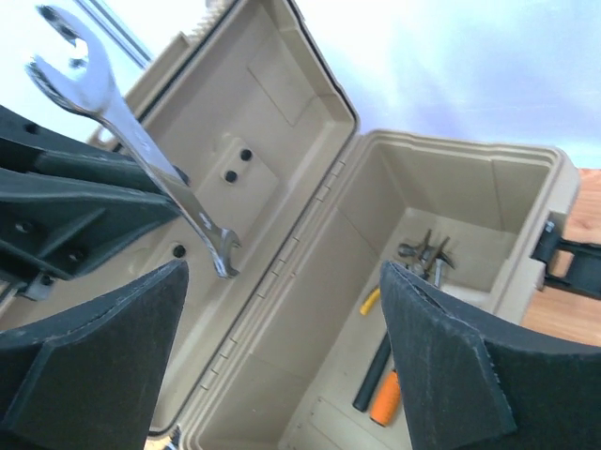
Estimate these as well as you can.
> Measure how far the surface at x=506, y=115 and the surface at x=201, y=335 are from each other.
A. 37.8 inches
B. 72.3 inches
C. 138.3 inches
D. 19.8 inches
D
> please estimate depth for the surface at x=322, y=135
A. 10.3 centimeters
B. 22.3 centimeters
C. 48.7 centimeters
C
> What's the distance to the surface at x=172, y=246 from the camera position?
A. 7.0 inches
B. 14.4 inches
B
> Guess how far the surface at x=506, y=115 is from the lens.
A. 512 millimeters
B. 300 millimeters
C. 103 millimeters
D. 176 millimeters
A
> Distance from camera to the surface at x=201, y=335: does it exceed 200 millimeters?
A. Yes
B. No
A
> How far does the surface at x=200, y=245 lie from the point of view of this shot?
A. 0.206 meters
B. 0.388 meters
B
